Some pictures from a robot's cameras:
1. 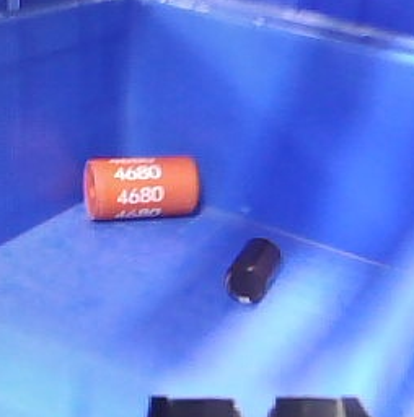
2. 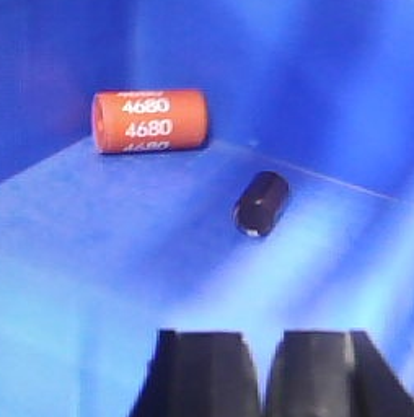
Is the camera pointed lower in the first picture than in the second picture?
no
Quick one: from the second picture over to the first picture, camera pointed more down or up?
up
